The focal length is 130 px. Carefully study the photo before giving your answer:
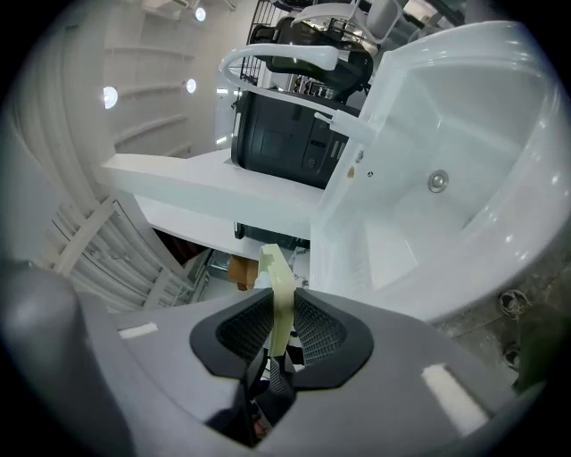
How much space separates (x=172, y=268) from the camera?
2001 mm

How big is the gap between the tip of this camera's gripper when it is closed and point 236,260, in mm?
1527

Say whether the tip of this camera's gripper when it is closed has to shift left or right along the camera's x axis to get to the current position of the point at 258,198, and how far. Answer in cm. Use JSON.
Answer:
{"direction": "left", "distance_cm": 12.0}

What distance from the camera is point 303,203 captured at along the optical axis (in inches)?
25.28

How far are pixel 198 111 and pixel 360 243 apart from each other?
6.377m

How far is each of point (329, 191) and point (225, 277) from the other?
7.650 ft

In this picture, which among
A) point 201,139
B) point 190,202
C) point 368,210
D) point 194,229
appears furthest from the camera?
point 201,139

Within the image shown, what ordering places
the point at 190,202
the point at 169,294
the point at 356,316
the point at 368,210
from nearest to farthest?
1. the point at 356,316
2. the point at 368,210
3. the point at 190,202
4. the point at 169,294

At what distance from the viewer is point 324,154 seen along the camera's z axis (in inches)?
27.73

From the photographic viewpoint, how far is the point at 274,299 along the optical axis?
10.1cm

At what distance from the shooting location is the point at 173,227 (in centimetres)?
140.5

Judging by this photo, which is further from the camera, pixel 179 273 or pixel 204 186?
pixel 179 273

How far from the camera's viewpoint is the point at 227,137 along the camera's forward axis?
4.213 m

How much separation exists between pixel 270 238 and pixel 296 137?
2.915 feet

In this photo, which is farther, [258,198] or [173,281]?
[173,281]

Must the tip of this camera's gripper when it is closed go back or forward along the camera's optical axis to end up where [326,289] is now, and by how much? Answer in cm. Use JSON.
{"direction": "forward", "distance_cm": 27.0}

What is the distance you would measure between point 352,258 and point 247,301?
335mm

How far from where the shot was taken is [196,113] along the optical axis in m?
3.633

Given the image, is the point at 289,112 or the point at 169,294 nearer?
the point at 289,112

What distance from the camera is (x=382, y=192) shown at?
33.9cm

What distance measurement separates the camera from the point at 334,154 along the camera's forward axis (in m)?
0.696

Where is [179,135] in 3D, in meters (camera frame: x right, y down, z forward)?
(-4.276, -3.594, 3.985)

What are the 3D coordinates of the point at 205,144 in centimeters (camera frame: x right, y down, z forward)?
(-305.3, -305.1, 422.7)

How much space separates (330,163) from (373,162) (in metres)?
0.463

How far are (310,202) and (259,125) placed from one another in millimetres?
519

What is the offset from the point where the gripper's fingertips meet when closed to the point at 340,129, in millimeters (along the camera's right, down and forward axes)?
(143, -292, 179)

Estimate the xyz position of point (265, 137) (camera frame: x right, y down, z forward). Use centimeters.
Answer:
(-11.9, -49.7, 68.3)
